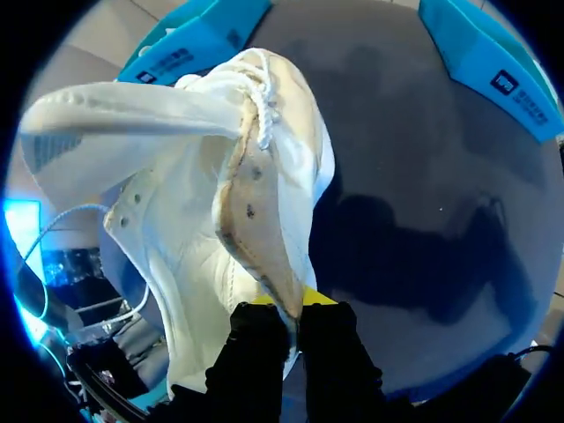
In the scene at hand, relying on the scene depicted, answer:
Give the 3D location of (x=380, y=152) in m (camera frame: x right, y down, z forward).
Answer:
(0.108, -0.082, 0.206)

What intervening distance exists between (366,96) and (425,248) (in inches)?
8.72

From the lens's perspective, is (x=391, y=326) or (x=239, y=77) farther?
(x=391, y=326)

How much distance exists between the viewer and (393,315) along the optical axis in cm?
20.0

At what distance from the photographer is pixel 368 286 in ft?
0.688

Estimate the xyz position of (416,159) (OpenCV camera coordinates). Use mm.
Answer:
(157, -74, 194)

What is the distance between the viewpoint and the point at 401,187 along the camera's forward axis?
0.200 metres

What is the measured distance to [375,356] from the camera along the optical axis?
0.202 metres

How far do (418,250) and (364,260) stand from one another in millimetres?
74

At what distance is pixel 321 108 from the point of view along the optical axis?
0.223m

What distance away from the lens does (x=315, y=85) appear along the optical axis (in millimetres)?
225

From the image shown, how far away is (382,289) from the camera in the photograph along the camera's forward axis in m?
0.205

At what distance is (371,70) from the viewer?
20.3 centimetres

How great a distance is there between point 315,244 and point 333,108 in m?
0.184

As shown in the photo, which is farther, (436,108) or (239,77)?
(436,108)

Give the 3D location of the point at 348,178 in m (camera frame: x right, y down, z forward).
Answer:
(0.066, -0.047, 0.216)

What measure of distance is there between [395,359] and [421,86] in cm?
42.8

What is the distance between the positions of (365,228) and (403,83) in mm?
234

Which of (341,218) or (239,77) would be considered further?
(341,218)

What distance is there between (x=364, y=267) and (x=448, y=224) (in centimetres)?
13.1

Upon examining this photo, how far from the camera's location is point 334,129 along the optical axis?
8.66 inches
